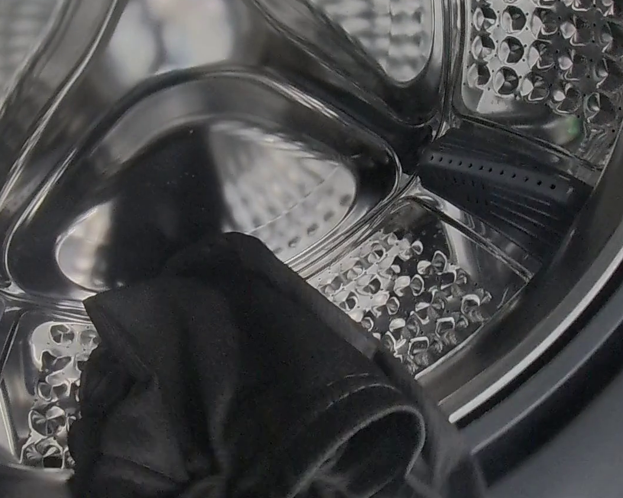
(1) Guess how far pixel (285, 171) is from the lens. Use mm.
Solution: Around 275 mm.
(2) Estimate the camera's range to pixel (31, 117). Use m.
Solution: Around 0.148 m.
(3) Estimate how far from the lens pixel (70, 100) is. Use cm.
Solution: Around 15.3 cm.
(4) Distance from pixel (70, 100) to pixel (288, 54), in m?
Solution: Around 0.146 m.
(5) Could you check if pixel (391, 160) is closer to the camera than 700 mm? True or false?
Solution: True.
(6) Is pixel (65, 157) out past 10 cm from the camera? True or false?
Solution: True.
